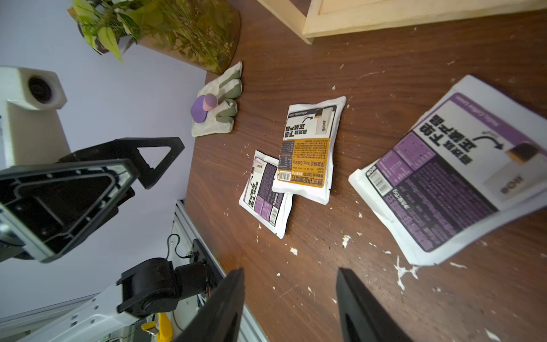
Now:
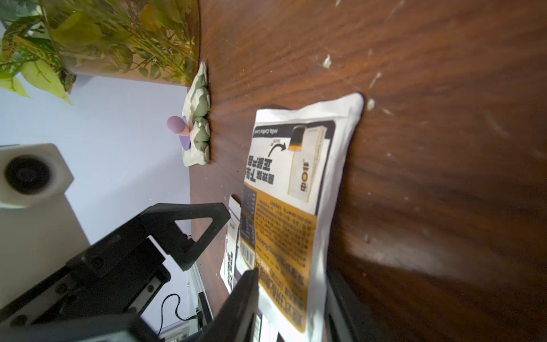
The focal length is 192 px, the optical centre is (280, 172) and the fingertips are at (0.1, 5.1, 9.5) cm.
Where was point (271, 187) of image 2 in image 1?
[305, 135]
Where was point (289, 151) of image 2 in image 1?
[315, 118]
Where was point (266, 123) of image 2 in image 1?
[298, 110]
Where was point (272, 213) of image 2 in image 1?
[306, 145]
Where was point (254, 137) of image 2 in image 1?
[289, 117]
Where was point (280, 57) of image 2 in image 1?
[310, 79]
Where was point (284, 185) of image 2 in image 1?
[313, 131]
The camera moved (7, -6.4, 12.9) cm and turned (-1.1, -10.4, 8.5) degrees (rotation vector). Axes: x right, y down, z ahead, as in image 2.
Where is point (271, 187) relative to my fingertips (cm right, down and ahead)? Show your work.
In image 1: (305, 135)
Lens distortion: small, but non-square pixels can throw off triangulation
Estimated depth ~ 10.8 cm
Right of the camera = (x - centre x) * depth / focal length = (271 - 280) * 10.8 / 192 = -0.5 cm
Down from the camera = (y - centre y) * depth / focal length = (187 - 172) * 10.8 / 192 = 0.8 cm
Offset = (right, down, depth) - fingertips = (-0.5, 0.8, 10.8) - (0.1, 5.1, 9.5) = (-0.6, -4.3, 1.3) cm
Between the fingers? no
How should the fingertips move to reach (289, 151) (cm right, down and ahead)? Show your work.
In image 1: (315, 118)
Lens distortion: small
Without the rotation = (315, 118) rotated by (1.1, 10.4, -8.5) degrees = (344, 104)
Parallax in x = 344 - 289 = 55 px
Pixels from centre = 344 - 280 = 64 px
Depth = (focal length * move right - pixels from centre * move ahead) / parallax = (192 * 7 - 64 * 12.9) / 55 = (1344 - 825.6) / 55 = 518.4 / 55 = 9.4 cm
Right of the camera = (x - centre x) * depth / focal length = (289 - 280) * 9.4 / 192 = 0.4 cm
Down from the camera = (y - centre y) * depth / focal length = (151 - 172) * 9.4 / 192 = -1.0 cm
Offset = (right, down, depth) - fingertips = (0.4, -1.0, 9.4) - (0.1, 5.1, 9.5) = (0.3, -6.1, -0.1) cm
Between the fingers? no
